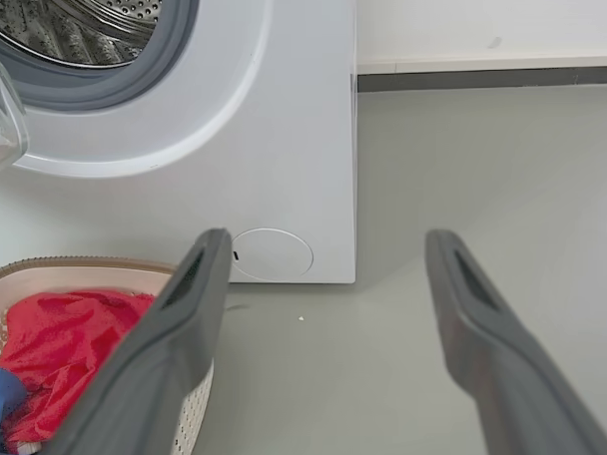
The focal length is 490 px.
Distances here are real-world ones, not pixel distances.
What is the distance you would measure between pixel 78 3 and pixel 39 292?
0.49 metres

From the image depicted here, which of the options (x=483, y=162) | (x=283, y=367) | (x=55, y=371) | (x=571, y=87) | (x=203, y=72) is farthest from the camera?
(x=571, y=87)

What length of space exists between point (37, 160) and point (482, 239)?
0.64 m

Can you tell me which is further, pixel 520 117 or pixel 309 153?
pixel 520 117

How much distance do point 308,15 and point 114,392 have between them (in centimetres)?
41.4

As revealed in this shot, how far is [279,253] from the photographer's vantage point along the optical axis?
65.7 centimetres

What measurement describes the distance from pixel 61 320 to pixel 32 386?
77 millimetres

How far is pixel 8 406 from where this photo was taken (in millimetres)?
521

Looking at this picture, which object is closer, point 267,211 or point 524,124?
point 267,211

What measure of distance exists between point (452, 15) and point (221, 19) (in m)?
0.70

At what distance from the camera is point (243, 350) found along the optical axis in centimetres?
67.1

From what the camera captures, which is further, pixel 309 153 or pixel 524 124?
pixel 524 124

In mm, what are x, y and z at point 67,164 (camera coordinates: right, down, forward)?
(-281, -77, 589)

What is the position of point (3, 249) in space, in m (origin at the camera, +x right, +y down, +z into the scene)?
(-0.423, 0.031, 0.703)

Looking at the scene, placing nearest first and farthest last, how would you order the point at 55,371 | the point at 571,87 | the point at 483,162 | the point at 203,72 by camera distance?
the point at 203,72 < the point at 55,371 < the point at 483,162 < the point at 571,87

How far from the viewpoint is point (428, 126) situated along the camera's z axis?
1.02 meters

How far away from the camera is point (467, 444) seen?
0.55 m

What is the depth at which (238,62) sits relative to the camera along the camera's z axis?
48.4 cm

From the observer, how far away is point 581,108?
101.4cm

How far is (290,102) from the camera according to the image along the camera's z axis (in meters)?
0.49

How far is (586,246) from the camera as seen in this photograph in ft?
2.46

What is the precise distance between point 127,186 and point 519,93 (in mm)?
886

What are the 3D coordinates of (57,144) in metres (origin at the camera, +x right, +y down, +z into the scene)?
(-0.286, -0.098, 0.576)
